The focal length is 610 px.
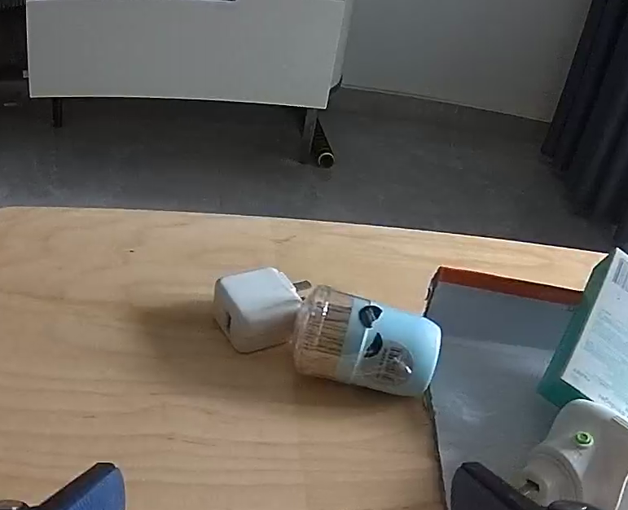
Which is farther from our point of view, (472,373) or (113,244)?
(113,244)

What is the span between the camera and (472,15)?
145.5 cm

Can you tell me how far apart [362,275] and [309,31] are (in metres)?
0.773

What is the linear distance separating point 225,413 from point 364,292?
133 mm

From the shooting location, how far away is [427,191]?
4.296ft

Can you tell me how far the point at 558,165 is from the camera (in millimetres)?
1491

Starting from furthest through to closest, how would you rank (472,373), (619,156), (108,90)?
(619,156)
(108,90)
(472,373)

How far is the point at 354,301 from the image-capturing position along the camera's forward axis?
0.298 m

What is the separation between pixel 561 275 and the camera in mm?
437

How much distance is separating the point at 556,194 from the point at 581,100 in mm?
251

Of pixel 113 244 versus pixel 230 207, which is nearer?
pixel 113 244

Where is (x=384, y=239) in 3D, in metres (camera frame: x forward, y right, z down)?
(0.433, 0.050, -0.012)

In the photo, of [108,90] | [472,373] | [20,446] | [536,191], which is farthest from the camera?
[536,191]

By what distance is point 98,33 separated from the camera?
987 mm

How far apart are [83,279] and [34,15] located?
0.822 metres

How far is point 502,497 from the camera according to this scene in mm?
109

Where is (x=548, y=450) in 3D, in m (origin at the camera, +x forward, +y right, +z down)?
(0.248, 0.106, 0.084)

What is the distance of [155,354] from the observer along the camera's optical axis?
12.05 inches

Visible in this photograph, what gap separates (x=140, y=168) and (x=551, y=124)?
1.055 m

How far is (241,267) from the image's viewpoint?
14.92 inches

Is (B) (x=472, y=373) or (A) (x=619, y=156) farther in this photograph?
(A) (x=619, y=156)

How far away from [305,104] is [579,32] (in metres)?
0.873

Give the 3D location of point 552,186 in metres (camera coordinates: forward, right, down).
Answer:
(1.453, 0.601, -0.184)
